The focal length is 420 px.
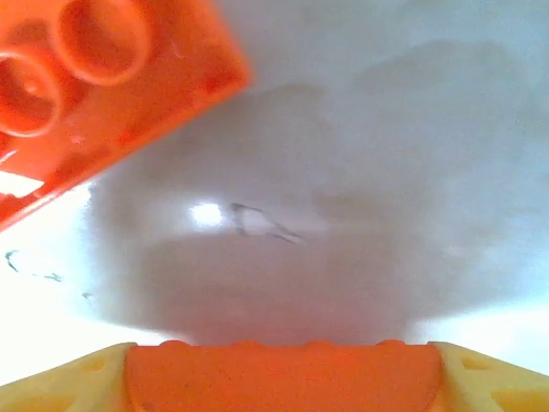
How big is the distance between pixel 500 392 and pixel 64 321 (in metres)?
0.09

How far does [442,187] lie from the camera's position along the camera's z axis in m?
0.09

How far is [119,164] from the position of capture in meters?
0.08

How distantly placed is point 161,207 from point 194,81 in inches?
1.28

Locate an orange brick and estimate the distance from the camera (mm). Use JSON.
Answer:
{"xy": [282, 386], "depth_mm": 73}

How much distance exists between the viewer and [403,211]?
88 mm

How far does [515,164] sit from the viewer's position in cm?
8.3

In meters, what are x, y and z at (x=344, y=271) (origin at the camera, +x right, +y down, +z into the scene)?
(0.016, 0.015, 0.095)

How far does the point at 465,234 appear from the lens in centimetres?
9.1

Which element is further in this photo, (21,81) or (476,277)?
(476,277)

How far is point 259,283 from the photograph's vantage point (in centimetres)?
9.6

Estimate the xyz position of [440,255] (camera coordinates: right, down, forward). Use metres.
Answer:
(0.038, 0.011, 0.094)

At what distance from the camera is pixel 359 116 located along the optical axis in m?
0.08

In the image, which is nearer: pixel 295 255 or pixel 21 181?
pixel 21 181

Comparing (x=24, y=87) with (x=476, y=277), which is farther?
(x=476, y=277)

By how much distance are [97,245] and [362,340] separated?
0.225 feet

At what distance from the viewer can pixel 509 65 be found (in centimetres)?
7.4
